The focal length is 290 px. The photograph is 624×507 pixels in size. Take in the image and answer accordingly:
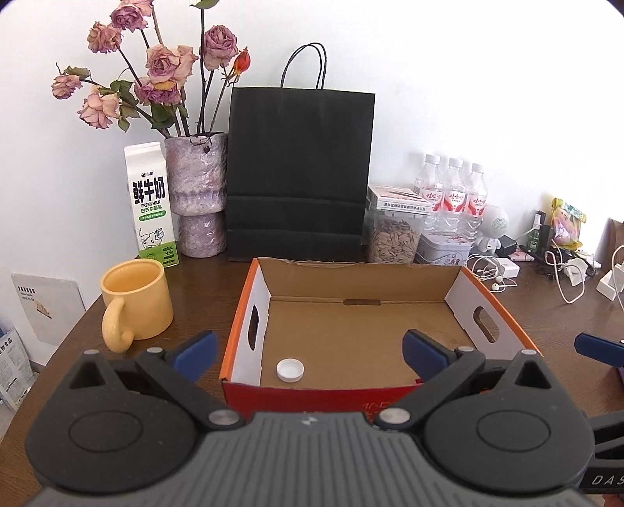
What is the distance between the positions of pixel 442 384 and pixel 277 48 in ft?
2.08

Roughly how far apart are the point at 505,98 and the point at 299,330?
28.51 inches

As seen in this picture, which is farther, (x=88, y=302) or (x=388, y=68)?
(x=88, y=302)

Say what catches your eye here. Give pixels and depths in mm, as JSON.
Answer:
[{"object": "cardboard box", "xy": [363, 332], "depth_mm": 385}, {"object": "table", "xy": [195, 281], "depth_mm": 480}, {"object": "yellow mug", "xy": [137, 304], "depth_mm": 309}, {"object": "white bottle cap", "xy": [289, 369], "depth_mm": 313}]

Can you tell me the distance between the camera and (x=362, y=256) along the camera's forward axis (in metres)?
0.59

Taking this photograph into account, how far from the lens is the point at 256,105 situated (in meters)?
0.45

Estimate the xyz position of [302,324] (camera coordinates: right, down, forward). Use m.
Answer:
(-0.011, 0.088, 0.394)

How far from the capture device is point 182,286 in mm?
461

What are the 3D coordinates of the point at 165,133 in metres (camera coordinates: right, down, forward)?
(-0.265, -0.234, 0.451)

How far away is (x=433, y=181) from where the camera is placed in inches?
23.23

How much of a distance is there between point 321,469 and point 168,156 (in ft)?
1.78

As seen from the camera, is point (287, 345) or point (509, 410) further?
point (287, 345)

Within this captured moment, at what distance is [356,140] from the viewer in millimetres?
469

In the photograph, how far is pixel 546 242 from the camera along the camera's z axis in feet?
2.04

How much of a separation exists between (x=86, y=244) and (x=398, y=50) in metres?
0.93

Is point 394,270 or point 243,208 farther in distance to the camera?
point 243,208

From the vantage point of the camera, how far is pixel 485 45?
1.526ft

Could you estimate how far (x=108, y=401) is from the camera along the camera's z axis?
5.4 cm
